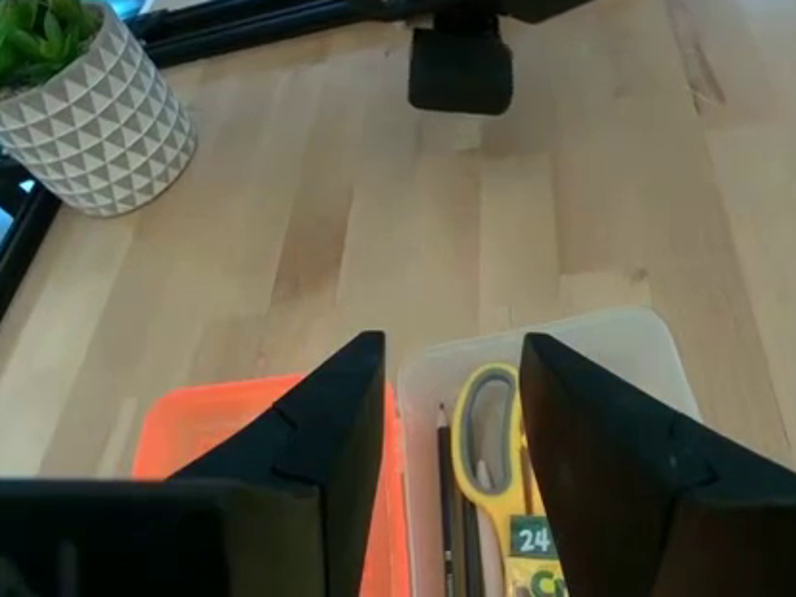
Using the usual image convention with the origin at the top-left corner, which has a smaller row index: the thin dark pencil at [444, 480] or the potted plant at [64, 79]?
the potted plant
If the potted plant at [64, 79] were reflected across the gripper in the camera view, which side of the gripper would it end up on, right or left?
right
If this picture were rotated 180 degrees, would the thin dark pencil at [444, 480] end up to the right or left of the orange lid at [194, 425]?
left
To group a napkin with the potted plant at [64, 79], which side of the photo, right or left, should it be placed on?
left
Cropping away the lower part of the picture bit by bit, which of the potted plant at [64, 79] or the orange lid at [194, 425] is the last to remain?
the potted plant
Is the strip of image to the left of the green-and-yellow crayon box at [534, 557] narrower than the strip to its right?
no
